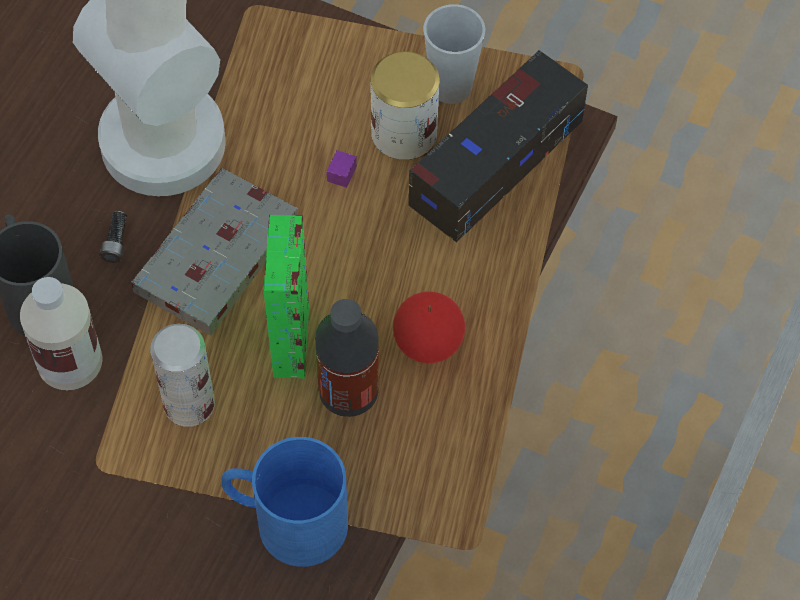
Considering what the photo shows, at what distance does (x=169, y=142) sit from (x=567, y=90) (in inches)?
17.23

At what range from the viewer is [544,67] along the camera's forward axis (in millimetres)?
2074

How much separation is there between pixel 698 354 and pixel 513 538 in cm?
40.1

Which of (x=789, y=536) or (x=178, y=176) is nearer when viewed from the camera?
(x=178, y=176)

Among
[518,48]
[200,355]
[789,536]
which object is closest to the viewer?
[200,355]

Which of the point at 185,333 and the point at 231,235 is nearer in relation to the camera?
the point at 185,333

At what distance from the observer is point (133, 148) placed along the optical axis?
205.9cm

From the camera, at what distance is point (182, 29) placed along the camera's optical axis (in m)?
1.905

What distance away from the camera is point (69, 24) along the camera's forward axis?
86.17 inches

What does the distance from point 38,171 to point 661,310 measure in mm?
1062

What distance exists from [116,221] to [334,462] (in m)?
0.408

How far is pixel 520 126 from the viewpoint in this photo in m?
2.036

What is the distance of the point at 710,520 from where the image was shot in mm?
1455

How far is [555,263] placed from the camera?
2.821 meters

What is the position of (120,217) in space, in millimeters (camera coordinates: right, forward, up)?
(-303, 2040, 89)

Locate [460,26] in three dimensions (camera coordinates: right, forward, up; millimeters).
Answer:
(67, 2093, 305)

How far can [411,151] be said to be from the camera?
208.1 centimetres
